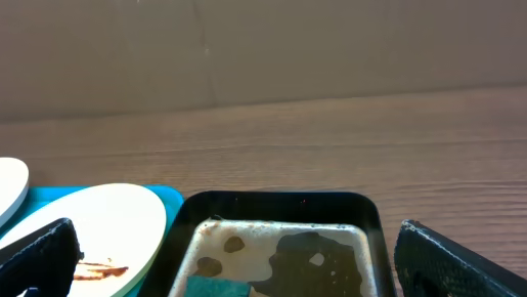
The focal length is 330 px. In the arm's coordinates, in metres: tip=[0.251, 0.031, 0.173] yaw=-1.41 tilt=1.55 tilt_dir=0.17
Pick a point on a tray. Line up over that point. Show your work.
Tray: at (43, 195)
Where the gripper would land: below the picture
Offset right in the picture ≈ -0.293 m
Offset up in the picture ≈ 0.282 m
Picture right, in the arm's axes = (cos(yaw), sin(yaw)) = (cos(-1.41), sin(-1.41)) = (0.160, -0.987)
Picture up, in the arm's axes = (-sin(yaw), cos(yaw)) = (0.987, 0.160)
Move = offset right × picture right + offset up × picture up = -0.293 × (0.160, -0.987) + 0.282 × (0.987, 0.160) = (0.231, 0.334) m
New position = tip + move = (0.251, 0.031) + (0.231, 0.334) = (0.482, 0.365) m
Length of the move = √(0.231² + 0.334²) = 0.406 m
Lined up already (within 0.02 m)? 0.406 ≥ 0.02, so no
